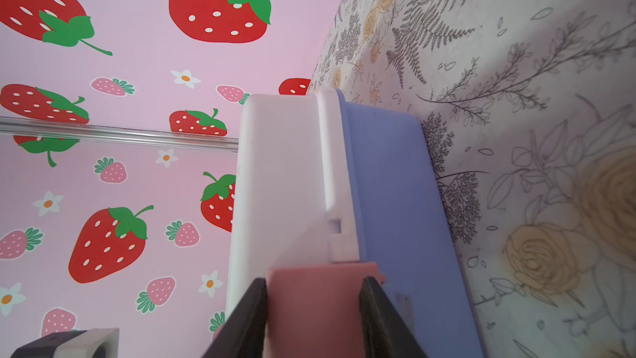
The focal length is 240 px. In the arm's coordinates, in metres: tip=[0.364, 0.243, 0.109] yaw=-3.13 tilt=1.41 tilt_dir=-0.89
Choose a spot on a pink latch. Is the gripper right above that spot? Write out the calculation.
Pink latch: pixel (313, 303)
Going straight down, the gripper lands at: (311, 293)
Gap right in the image ≈ 0.002 m
Gap up in the image ≈ -0.003 m
Image right, in the arm's axes = (cos(yaw), sin(yaw)) = (cos(-3.13), sin(-3.13)) = (-1.000, -0.012)
Image up, in the arm's axes = (-sin(yaw), cos(yaw)) = (0.012, -1.000)
Move = gap right × image right + gap up × image up = 0.002 × (-1.000, -0.012) + (-0.003) × (0.012, -1.000) = (-0.002, 0.003) m
Target = tip + move = (0.364, 0.243) + (-0.002, 0.003) = (0.362, 0.246) m
Length of the move = √((-0.002)² + 0.003²) = 0.004 m
Lined up (within 0.02 m)? 0.004 < 0.02, so yes
